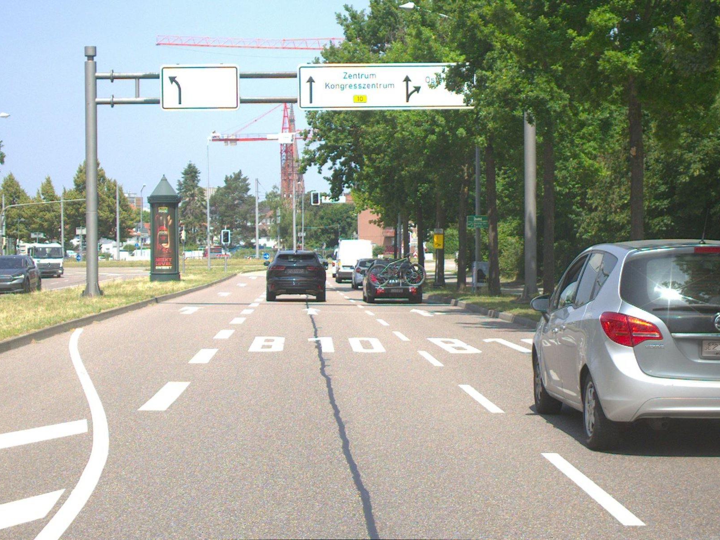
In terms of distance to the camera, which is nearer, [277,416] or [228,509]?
[228,509]

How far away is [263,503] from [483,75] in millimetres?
29921

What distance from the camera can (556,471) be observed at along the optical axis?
10.8m

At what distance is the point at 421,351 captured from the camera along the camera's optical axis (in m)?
23.6

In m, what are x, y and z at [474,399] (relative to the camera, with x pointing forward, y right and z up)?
(15.94, 1.18, -1.33)

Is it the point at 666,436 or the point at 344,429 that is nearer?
the point at 666,436

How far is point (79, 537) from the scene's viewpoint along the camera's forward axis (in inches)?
321

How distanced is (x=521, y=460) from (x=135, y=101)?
3332 cm

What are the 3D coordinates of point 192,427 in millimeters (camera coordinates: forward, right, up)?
(13169, -1434, -1339)

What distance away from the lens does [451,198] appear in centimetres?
6845

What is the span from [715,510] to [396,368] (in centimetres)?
1097

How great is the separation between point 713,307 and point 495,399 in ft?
17.8

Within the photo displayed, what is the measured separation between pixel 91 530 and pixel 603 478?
3.77m

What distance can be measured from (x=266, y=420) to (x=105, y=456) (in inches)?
103

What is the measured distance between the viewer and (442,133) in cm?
4637

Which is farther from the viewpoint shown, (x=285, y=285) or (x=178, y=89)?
(x=285, y=285)

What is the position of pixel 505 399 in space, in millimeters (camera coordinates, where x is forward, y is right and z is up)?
(16031, 1512, -1339)

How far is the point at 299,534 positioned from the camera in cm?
824

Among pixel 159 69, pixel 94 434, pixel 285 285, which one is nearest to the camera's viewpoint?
pixel 94 434

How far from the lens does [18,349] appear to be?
72.6ft

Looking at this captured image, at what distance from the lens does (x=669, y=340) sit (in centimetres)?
1052

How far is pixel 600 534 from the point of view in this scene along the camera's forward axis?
837cm

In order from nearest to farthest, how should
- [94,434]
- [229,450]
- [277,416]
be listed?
[229,450]
[94,434]
[277,416]
